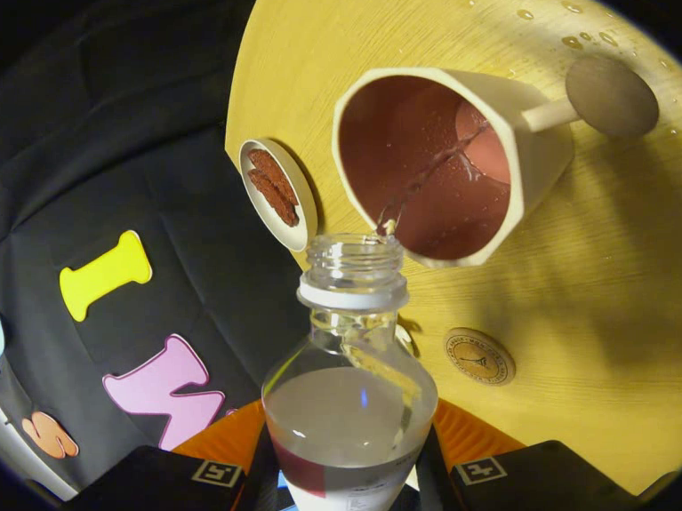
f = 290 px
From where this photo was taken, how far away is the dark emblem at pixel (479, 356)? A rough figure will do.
29 centimeters

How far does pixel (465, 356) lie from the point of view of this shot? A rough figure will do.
32 centimeters

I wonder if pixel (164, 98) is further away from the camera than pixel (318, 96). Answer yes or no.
yes

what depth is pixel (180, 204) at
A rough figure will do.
67 centimeters

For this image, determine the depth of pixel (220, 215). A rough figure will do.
68 centimeters

